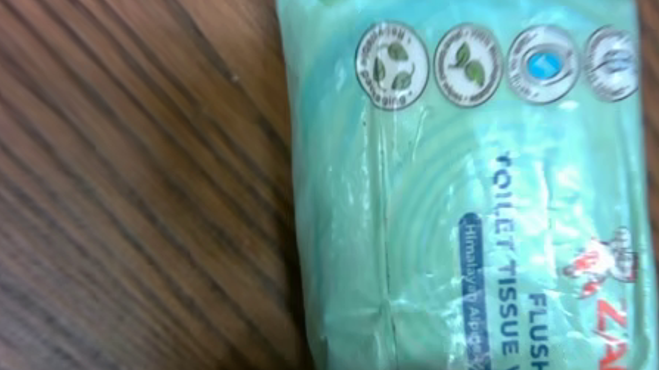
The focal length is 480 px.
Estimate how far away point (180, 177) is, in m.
0.097
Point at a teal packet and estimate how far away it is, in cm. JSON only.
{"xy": [475, 227], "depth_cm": 8.9}
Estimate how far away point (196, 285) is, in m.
0.101
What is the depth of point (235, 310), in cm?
10.4
